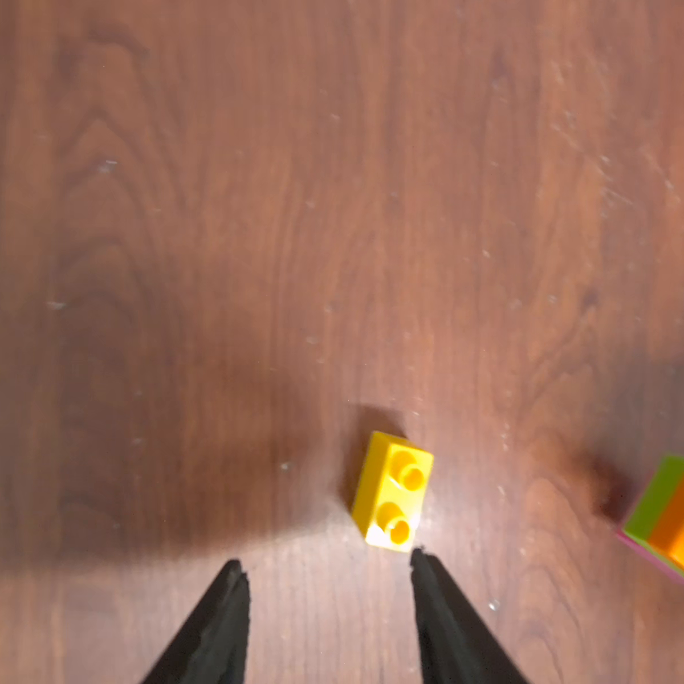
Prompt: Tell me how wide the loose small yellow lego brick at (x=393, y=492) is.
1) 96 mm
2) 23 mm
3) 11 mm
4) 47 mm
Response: 2

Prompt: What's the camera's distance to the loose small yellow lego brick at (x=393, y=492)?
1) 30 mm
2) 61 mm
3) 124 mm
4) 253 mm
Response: 3

